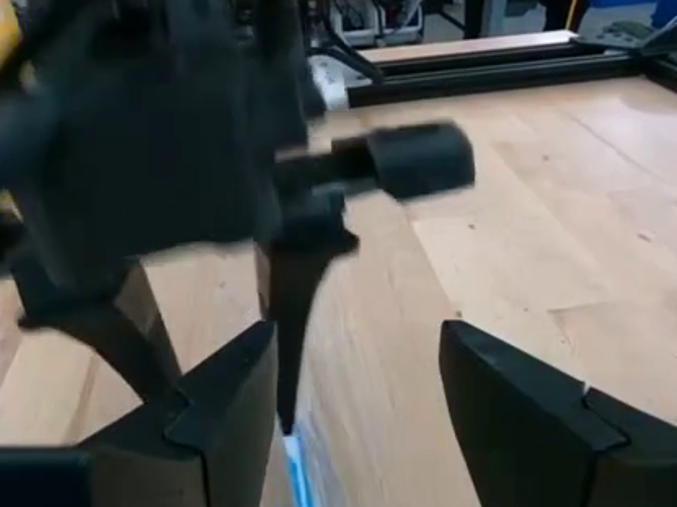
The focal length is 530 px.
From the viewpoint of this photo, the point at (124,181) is 9.7 centimetres away.
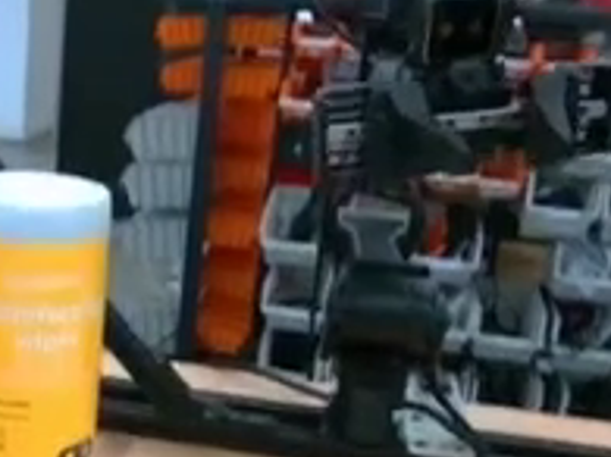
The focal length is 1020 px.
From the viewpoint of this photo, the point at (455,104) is 66.8 centimetres away.
